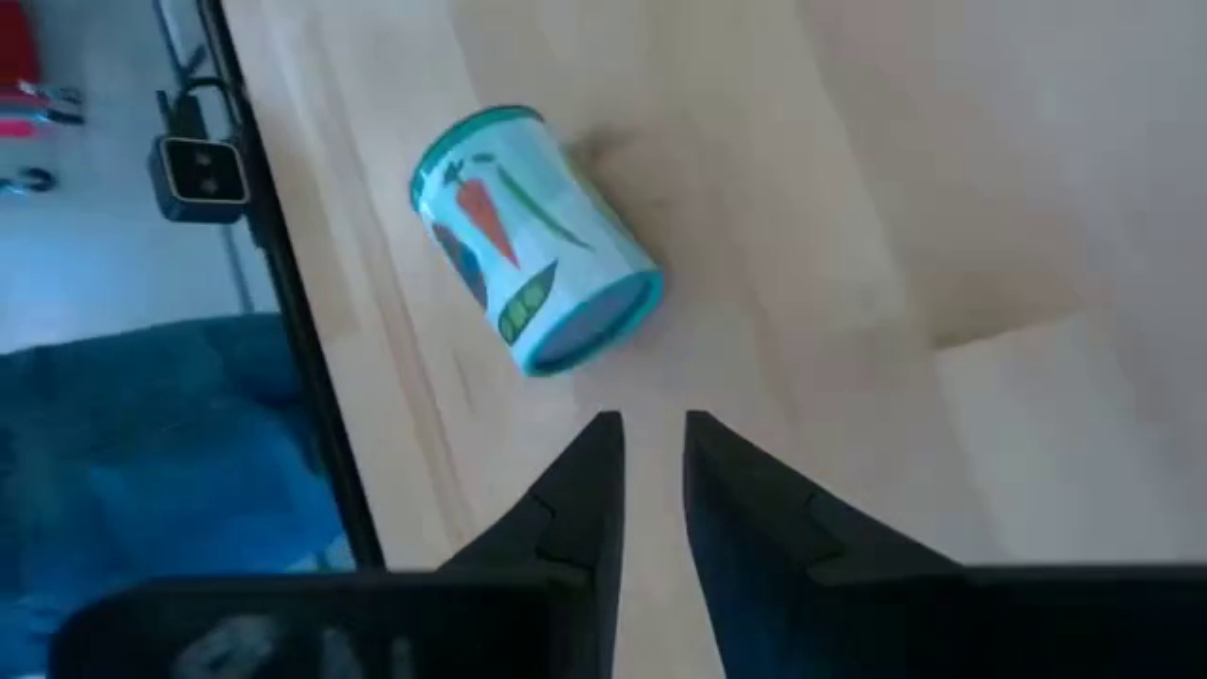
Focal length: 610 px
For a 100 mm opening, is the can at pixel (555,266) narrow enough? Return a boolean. true
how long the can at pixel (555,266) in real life It's about 0.098 m long.
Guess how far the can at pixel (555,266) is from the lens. 0.204 m or so.
